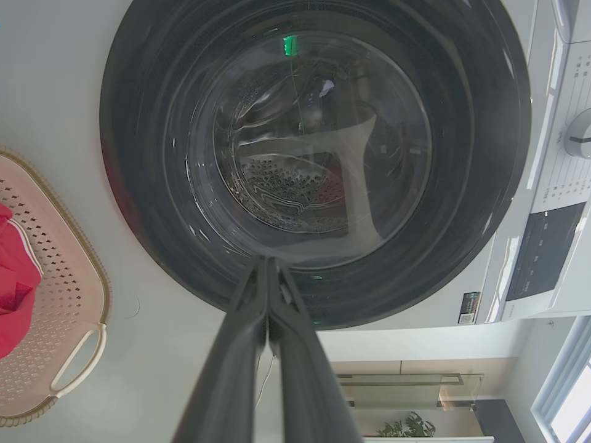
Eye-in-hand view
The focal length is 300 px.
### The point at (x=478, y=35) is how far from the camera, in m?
The camera is 0.256 m from the point at (x=478, y=35).

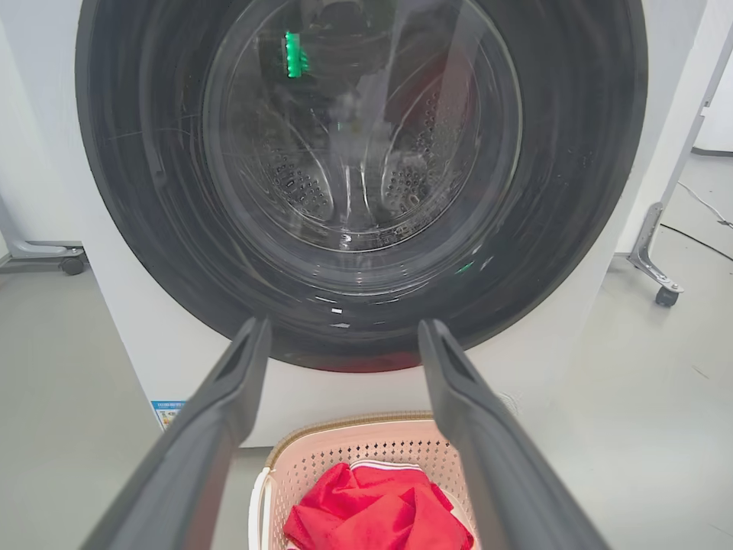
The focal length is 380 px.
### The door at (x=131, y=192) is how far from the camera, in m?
The camera is 0.309 m from the door at (x=131, y=192).

